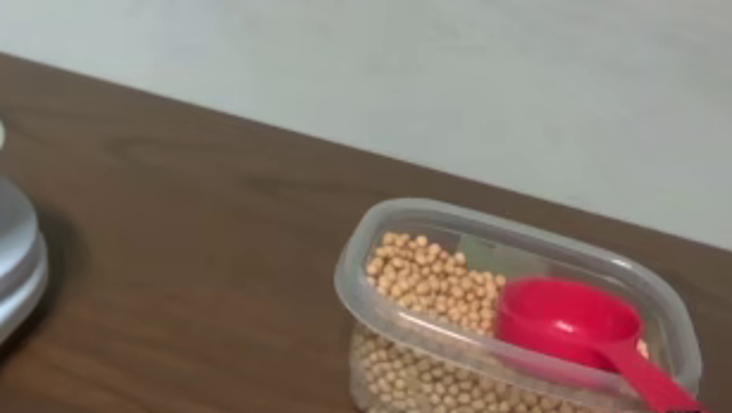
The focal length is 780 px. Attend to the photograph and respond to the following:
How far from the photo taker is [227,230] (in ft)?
1.545

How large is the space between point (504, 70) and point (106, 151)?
0.958 feet

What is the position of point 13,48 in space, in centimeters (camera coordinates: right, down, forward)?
(-29.0, -12.9, 63.5)

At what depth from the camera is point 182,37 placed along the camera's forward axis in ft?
1.999

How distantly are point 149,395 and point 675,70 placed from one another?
1.420 ft

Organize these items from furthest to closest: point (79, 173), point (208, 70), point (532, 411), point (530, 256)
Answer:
point (208, 70)
point (79, 173)
point (530, 256)
point (532, 411)

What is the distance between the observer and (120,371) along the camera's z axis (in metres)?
0.343

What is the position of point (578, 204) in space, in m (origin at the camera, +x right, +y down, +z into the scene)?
(0.168, -0.001, 0.619)

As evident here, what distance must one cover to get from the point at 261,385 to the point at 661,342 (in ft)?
0.609

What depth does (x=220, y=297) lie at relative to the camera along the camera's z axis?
0.409 m

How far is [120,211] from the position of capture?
46.3cm

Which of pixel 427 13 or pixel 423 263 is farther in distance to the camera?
pixel 427 13

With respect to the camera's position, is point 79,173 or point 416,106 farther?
point 416,106

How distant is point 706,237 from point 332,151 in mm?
302

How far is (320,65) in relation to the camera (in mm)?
603

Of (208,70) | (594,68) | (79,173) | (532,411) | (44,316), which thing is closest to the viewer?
(532,411)

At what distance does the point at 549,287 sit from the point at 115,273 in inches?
8.79

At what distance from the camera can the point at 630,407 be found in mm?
295

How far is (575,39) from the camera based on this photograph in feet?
1.861

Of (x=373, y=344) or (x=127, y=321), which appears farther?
(x=127, y=321)

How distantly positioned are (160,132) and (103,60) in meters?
0.105

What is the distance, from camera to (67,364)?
34.0 cm

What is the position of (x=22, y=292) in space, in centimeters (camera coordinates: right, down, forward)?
(-15.4, 3.8, 34.0)
